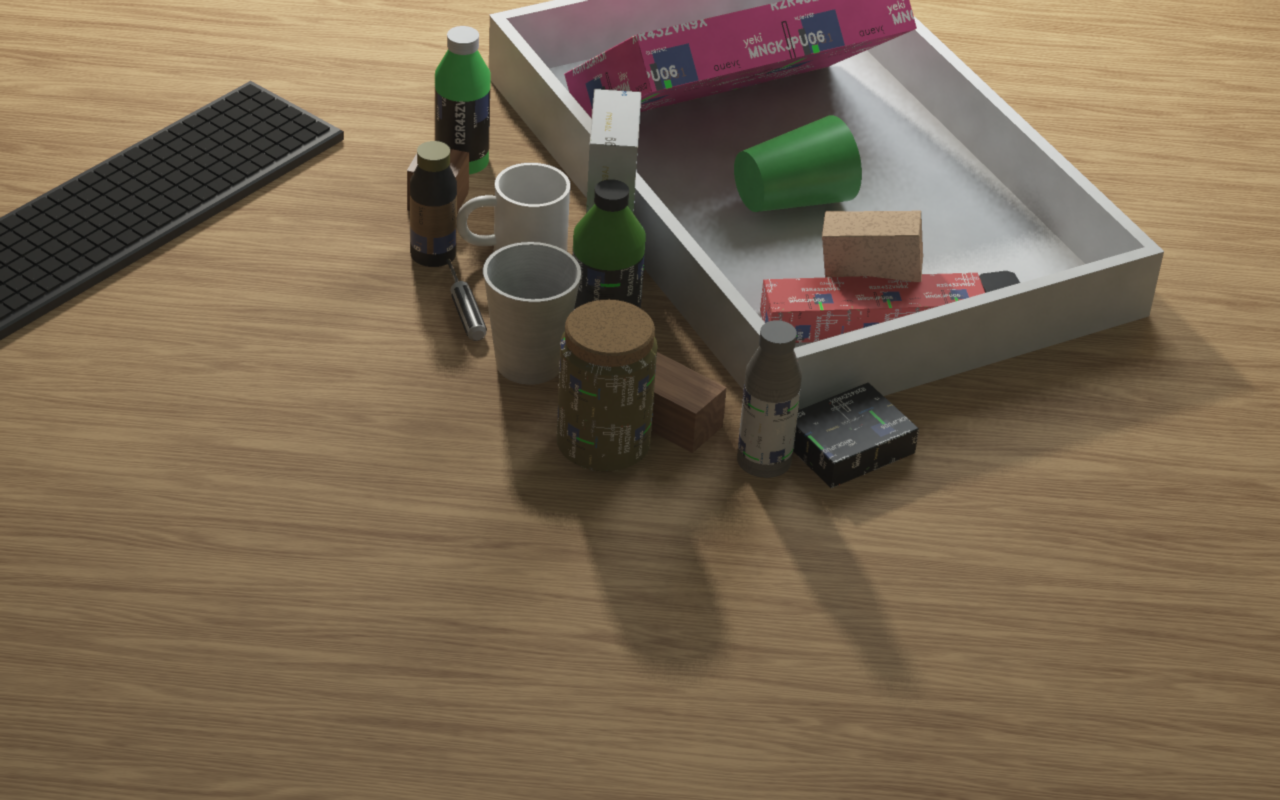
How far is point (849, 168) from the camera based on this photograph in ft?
8.05

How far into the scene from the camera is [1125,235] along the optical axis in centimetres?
238.3

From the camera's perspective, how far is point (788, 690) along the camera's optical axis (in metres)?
2.01

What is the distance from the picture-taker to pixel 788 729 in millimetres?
1982

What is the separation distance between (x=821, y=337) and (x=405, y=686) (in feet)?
1.84

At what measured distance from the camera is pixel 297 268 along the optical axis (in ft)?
7.84

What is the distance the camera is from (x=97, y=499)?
2.14 metres

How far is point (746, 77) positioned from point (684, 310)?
0.30m

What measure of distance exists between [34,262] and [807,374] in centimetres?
71.1

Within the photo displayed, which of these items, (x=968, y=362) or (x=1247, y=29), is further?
(x=1247, y=29)

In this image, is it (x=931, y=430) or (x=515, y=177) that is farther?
(x=515, y=177)

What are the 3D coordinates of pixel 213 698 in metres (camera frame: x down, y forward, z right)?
(0.228, 1.975, -0.325)

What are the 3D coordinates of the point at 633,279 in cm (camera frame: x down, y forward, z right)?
(-10.6, 227.6, -0.6)

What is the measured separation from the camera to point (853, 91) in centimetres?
266.3

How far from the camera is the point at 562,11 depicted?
2629 millimetres

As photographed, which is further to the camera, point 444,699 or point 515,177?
point 515,177

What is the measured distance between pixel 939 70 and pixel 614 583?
2.524ft
